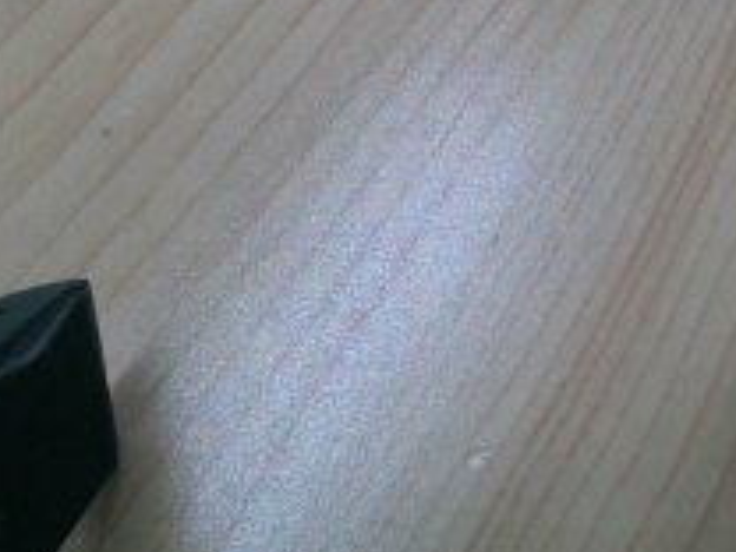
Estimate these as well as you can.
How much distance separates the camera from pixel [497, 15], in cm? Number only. 12.5
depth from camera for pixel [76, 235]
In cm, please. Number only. 11.2
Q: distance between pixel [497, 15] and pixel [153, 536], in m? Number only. 0.092
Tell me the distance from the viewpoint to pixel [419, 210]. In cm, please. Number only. 11.0
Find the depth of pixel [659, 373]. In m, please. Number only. 0.097
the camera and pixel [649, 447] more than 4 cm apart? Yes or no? Yes.
